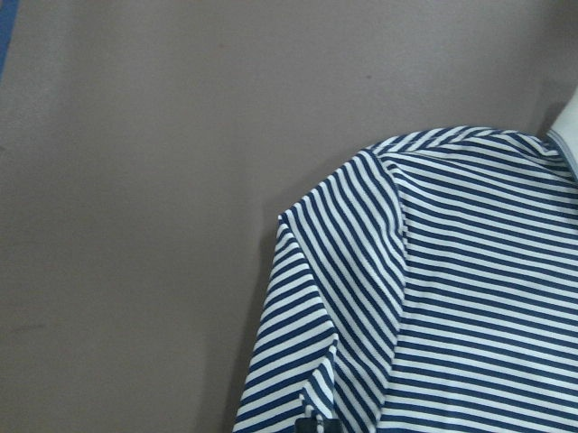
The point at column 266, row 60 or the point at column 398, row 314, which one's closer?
The point at column 398, row 314
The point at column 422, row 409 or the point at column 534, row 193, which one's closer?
The point at column 422, row 409
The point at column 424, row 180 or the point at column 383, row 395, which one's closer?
The point at column 383, row 395
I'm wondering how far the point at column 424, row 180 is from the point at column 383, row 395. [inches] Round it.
5 in
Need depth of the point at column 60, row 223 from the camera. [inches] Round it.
9 in
